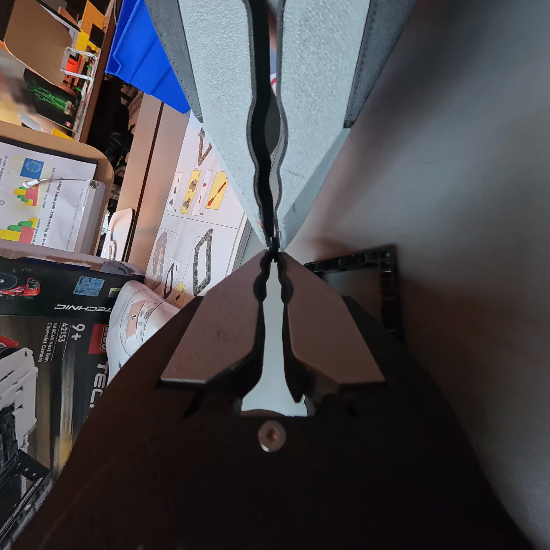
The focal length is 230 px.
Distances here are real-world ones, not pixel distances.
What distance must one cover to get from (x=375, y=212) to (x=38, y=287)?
0.353 metres

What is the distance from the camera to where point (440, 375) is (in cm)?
10.4

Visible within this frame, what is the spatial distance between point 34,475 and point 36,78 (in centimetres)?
197.0

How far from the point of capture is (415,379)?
6.5 centimetres

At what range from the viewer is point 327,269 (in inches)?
5.61

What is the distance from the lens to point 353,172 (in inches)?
5.94

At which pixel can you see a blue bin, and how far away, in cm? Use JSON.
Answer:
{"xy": [139, 53], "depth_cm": 27.5}

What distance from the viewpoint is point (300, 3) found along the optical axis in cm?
6.8

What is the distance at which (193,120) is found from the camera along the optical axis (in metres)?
0.323

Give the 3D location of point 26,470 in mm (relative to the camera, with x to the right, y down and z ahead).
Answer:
(-275, 217, 256)

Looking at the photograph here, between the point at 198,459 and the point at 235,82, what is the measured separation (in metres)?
0.114

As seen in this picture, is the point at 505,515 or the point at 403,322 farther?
the point at 403,322

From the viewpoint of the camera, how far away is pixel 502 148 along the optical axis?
0.104 meters

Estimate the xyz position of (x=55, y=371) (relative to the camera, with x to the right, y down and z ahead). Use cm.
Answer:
(-26.7, 11.8, 28.1)

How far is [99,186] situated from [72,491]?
448mm

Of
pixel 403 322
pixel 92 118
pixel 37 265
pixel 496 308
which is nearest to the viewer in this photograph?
pixel 496 308

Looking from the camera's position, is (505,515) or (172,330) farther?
(172,330)

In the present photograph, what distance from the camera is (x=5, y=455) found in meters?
0.246
